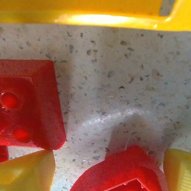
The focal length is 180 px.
how far is the red brick near (117, 182) away from the gripper tips
~0.5 inches
